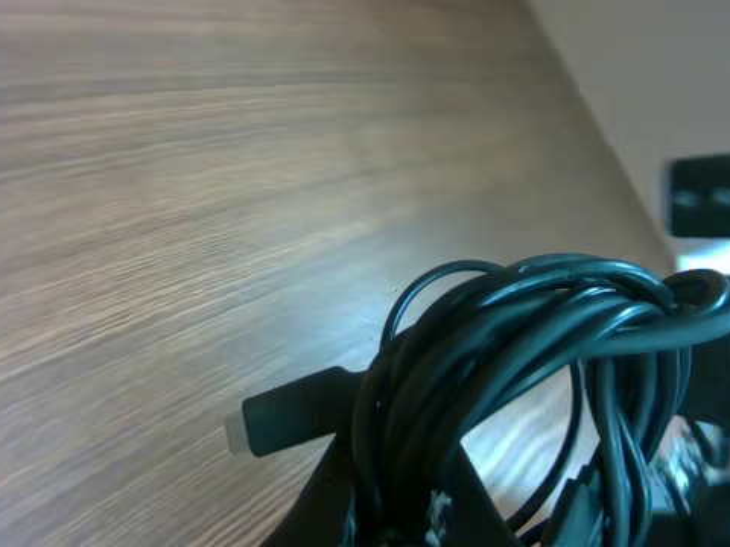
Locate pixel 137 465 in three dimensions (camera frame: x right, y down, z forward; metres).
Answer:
(-0.124, 0.106, 0.277)

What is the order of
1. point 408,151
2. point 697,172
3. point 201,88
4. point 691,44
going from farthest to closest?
1. point 691,44
2. point 408,151
3. point 201,88
4. point 697,172

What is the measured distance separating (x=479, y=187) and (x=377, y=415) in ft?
1.655

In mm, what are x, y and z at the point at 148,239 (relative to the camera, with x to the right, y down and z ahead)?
(-138, -22, 325)

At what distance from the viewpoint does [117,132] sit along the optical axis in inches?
13.38

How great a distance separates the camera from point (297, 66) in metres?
0.460

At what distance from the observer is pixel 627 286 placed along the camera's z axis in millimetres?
92

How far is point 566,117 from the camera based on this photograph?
30.16 inches

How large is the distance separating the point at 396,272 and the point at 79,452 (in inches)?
10.39

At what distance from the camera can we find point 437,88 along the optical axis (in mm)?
580

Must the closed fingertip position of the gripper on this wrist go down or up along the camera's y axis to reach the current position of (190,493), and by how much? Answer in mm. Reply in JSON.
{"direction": "down", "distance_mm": 91}

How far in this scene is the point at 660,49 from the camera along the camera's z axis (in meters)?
0.743

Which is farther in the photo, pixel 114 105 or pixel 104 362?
pixel 114 105

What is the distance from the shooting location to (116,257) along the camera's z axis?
1.019 feet

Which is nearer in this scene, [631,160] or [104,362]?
[104,362]

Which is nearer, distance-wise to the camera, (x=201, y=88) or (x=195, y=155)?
(x=195, y=155)

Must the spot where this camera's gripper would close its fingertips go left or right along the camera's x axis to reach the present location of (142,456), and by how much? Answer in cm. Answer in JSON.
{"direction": "left", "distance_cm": 12.8}

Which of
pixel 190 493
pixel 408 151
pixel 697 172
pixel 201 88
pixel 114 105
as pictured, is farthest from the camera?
pixel 408 151

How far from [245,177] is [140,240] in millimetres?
96

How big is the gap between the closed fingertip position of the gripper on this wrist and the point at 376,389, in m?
0.016

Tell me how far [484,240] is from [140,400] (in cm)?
36.7

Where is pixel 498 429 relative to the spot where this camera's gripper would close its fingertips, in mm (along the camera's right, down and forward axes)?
(116, 107, 345)

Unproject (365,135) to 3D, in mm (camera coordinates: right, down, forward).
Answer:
(1, -133, 478)

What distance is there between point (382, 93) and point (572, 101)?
447mm

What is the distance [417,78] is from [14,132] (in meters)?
0.401

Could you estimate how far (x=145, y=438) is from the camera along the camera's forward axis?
28.4 centimetres

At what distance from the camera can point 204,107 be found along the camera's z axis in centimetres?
38.6
